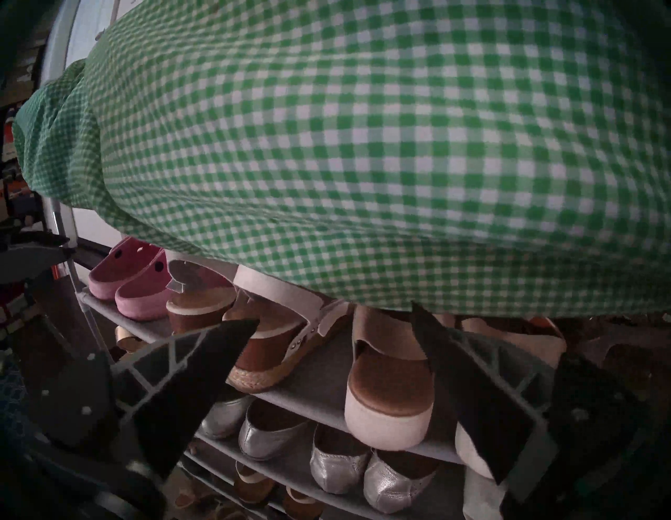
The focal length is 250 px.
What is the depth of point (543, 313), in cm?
11.0
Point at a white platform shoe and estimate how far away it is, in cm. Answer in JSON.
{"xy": [390, 399], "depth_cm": 15.7}
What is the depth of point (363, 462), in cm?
25.8
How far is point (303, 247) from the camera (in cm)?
11.1
